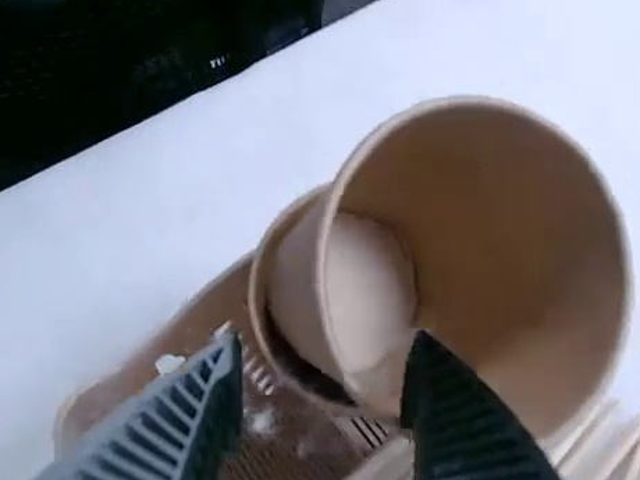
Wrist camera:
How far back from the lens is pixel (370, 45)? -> 450 millimeters
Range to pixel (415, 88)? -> 431 millimeters
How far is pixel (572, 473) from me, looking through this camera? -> 321 millimeters
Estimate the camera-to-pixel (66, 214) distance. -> 418 millimeters
